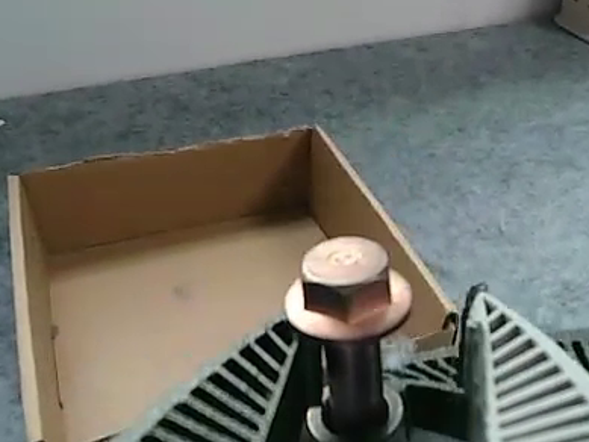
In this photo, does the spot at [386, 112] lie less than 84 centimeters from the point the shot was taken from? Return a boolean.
true
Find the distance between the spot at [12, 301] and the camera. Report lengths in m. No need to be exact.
0.34 meters, roughly.
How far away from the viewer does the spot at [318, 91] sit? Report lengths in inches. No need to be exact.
That's 20 inches.
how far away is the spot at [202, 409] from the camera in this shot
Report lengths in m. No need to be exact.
Roughly 0.10 meters.
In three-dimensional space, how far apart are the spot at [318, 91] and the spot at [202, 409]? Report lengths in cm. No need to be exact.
My estimate is 43 centimeters.
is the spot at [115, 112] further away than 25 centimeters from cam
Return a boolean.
true
